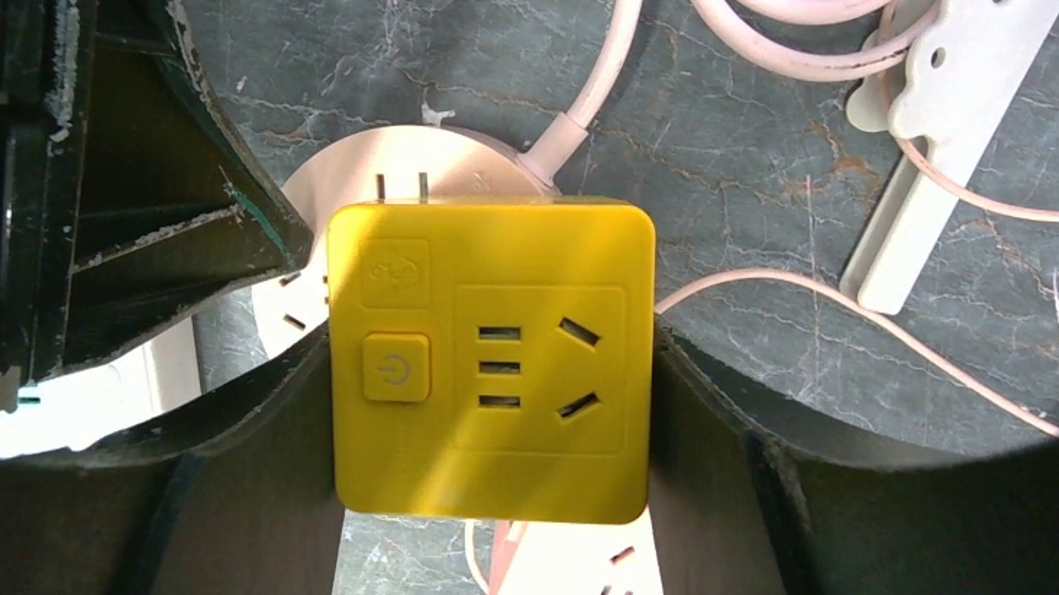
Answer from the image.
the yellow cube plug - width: 2.2 in.
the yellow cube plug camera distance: 4.4 in.
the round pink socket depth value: 6.8 in.
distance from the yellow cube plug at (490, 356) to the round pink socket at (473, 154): 3.0 in.
